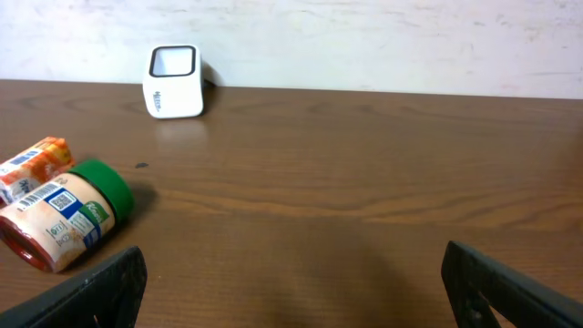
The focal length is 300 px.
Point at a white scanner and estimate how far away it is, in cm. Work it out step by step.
Position in the image: (173, 82)
Edges: (142, 82), (203, 80)
Size in the image = √((203 − 142)² + (82 − 80)²) = 61 px
Real size ≈ 8.9 cm
Distance = focal length × real size / size in the image = 300 × 8.9 / 61 = 43.8 cm
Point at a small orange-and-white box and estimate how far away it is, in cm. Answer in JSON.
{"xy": [33, 164], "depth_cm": 30.2}
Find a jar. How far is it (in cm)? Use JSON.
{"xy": [63, 214], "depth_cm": 23.2}
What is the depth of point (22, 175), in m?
0.293
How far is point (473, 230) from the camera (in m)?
0.294
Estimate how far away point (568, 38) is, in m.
0.493
